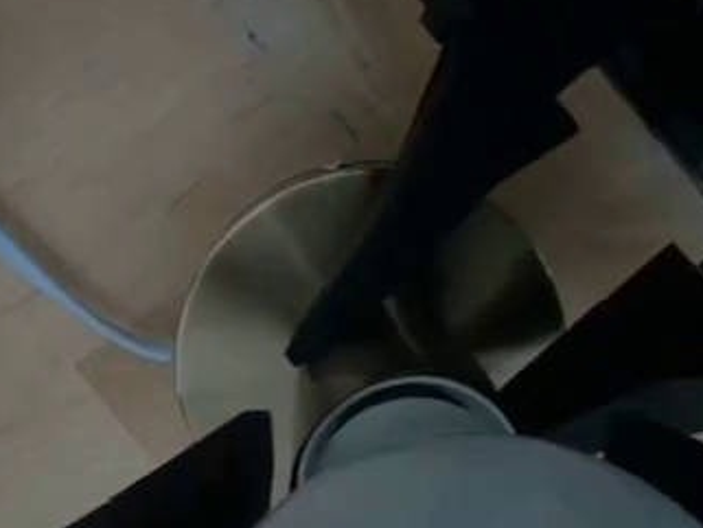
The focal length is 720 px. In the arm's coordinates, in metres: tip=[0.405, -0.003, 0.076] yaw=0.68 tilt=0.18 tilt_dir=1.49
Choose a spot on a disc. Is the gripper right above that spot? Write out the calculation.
Disc: pixel (237, 331)
Going straight down, the gripper lands at: (437, 433)
Error right in the picture ≈ -0.033 m
Error up in the picture ≈ 0.000 m
Picture right, in the arm's axes = (cos(yaw), sin(yaw)) = (cos(0.68), sin(0.68)) = (0.778, 0.629)
Picture up, in the arm's axes = (-sin(yaw), cos(yaw)) = (-0.629, 0.778)
Move = error right · picture right + error up · picture up = -0.033 · (0.778, 0.629) + 0.000 · (-0.629, 0.778) = (-0.026, -0.021) m
Target = tip + move = (0.405, -0.003) + (-0.026, -0.021) = (0.379, -0.024) m
Distance to move = √((-0.026)² + (-0.021)²) = 0.033 m
Lined up (within 0.02 m)? 0.033 ≥ 0.02, so no
